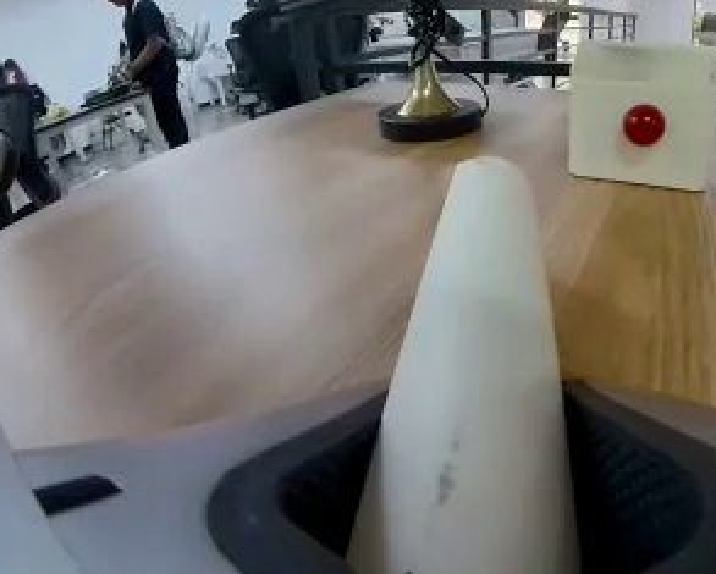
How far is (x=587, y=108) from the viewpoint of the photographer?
219mm

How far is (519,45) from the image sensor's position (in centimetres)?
228.4

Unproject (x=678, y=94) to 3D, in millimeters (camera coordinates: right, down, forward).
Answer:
(212, -128, 164)

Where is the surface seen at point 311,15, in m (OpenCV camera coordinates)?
(-0.198, -0.824, 1.000)

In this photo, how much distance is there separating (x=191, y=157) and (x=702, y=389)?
0.60m

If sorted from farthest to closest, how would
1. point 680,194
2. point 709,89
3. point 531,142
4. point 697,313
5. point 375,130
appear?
point 375,130 > point 531,142 > point 680,194 > point 709,89 > point 697,313

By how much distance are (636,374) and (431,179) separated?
0.23m

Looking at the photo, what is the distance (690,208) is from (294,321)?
26.6 centimetres

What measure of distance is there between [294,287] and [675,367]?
0.647ft

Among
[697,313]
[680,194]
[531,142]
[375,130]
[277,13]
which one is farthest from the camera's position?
[277,13]

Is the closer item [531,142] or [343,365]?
[343,365]

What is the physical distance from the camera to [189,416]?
0.17m

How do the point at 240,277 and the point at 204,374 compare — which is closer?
the point at 204,374

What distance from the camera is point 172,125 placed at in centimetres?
273.9

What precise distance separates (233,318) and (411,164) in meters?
0.21

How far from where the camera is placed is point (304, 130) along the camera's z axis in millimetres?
519

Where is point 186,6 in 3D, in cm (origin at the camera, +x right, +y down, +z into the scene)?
(-265.6, -362.9, 430.8)

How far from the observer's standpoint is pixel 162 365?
0.645 feet

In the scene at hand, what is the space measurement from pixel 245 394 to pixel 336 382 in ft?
0.13

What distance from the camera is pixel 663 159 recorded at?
193 millimetres

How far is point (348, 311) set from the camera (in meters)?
0.20

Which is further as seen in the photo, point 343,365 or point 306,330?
point 306,330

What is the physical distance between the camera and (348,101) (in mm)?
652
